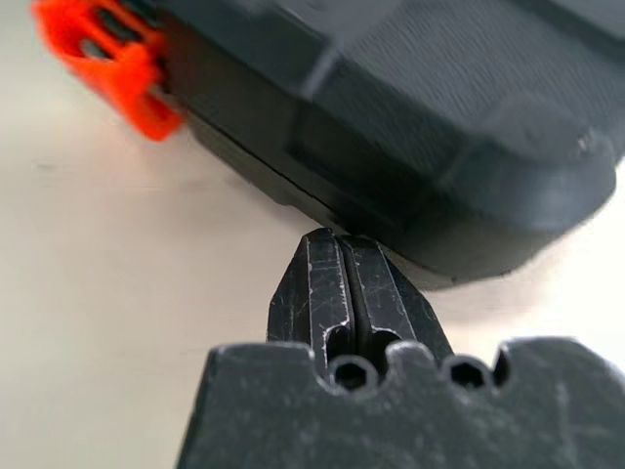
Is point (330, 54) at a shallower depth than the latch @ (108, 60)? yep
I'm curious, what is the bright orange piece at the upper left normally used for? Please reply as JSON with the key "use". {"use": "fastening a case shut"}
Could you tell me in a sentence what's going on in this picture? A dark gripper with its fingers close together is right up against a black hard-shell case with an orange latch, which rests on a pale surface.
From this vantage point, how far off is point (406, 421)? The distance from the camera to point (406, 421) is 4.4 centimetres.
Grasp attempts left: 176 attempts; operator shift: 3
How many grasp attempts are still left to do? There are 176 grasp attempts left.
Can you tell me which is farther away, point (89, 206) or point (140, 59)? Comparing how far point (89, 206) and point (140, 59) are from the camera, the farther is point (89, 206).
